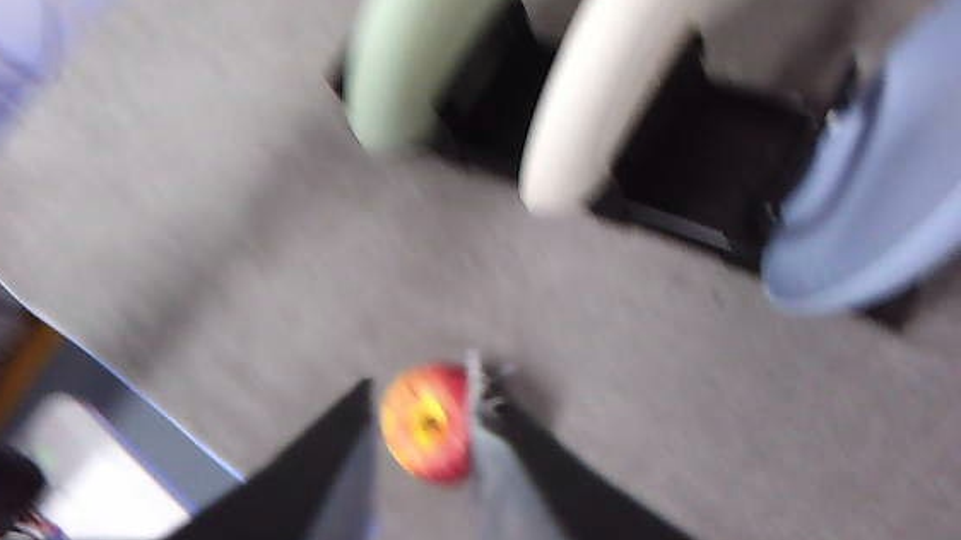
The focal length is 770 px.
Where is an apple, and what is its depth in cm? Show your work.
Position in the image: (426, 429)
Endpoints: (422, 367), (428, 481)
Span in pixels = sqrt((428 - 422)^2 + (481 - 367)^2) = 114 px
Real span: about 6.4 cm
Distance from the camera = focal length * real span / span in pixels = 770 * 6.4 / 114 = 43.2 cm
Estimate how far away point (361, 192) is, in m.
0.614
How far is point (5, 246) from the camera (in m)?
0.770
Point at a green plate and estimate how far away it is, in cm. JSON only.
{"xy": [431, 7], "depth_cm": 48.1}
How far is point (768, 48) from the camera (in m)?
0.519
